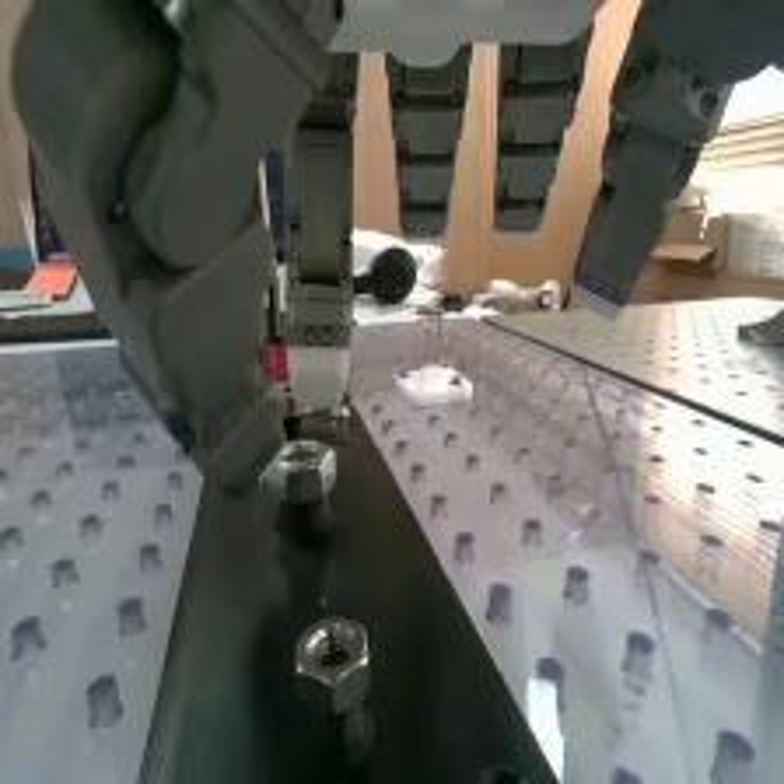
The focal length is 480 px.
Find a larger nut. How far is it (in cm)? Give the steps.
Pixel: (334, 656)
Opposite edges: (295, 666), (369, 666)
Span in pixels = 369 - 295 = 74 px
Real span: about 1.3 cm
Distance from the camera = focal length * real span / span in pixels = 480 * 1.3 / 74 = 8.4 cm
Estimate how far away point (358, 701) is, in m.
0.082
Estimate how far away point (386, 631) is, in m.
0.109
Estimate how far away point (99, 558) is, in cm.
15.0
